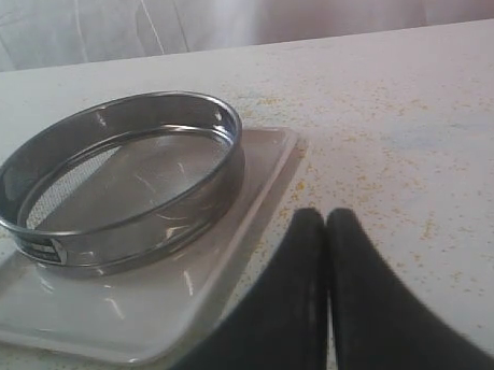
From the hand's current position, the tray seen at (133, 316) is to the left.
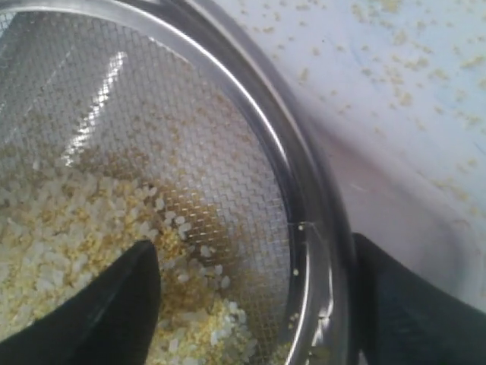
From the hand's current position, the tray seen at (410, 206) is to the right.
